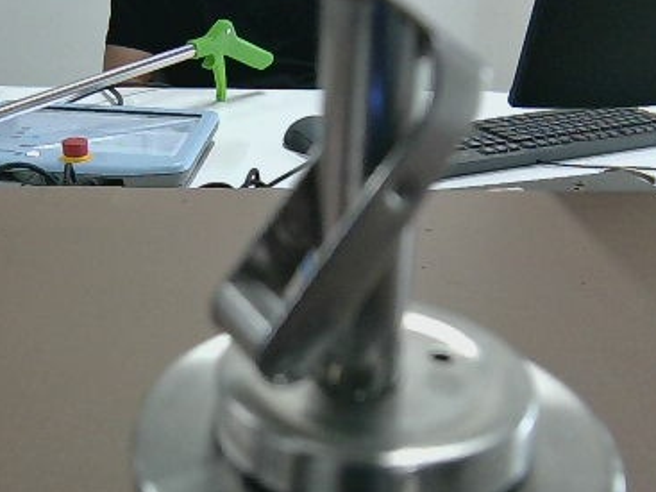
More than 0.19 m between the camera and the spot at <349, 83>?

no

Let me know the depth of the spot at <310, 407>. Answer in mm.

159 mm

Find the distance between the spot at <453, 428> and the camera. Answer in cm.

15.6 cm

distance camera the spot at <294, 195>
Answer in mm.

160 mm

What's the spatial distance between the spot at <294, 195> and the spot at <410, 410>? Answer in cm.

4.7 cm

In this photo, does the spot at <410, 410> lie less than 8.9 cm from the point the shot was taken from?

no

